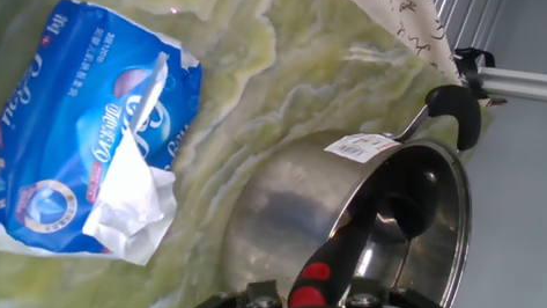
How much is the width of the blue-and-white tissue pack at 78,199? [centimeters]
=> I'd put it at 10.6 cm.
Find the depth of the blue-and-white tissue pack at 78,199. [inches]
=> I'd say 12.1 in.
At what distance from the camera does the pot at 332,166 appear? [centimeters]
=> Depth: 39.4 cm.
